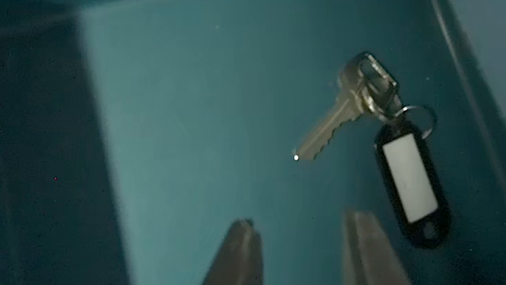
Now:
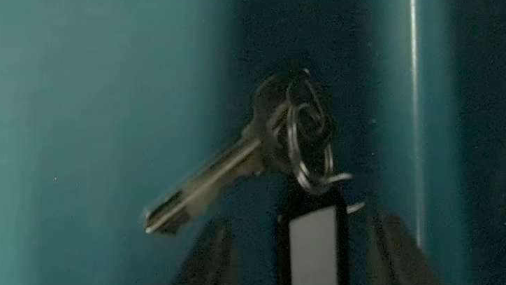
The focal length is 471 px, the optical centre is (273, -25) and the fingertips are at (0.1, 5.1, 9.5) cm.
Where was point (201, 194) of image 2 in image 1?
[321, 135]
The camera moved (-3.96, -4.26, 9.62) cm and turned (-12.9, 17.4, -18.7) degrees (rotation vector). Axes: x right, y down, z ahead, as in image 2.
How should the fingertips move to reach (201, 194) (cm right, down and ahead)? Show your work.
Same point in image 1: (321, 135)
Lens distortion: small
Corrected for the turn = (321, 135) rotated by (12.9, -17.4, 18.7) degrees = (143, 11)
Parallax in y = 11 − 194 = -183 px
Pixels from centre = 11 − (-25) = 36 px
Depth = (focal length × move down − pixels from centre × move ahead) ÷ parallax = (471 × (-4.26) − 36 × 9.62) ÷ (-183) = (-2006.46 − 346.32) ÷ (-183) = -2352.78 ÷ (-183) = 12.9 cm
Right of the camera ≈ -2.0 cm
Down from the camera ≈ 5.6 cm
Offset = (right, down, depth) − fingertips = (-2.0, 5.6, 12.9) − (0.1, 5.1, 9.5) = (-2.1, 0.5, 3.4) cm
Between the fingers? no
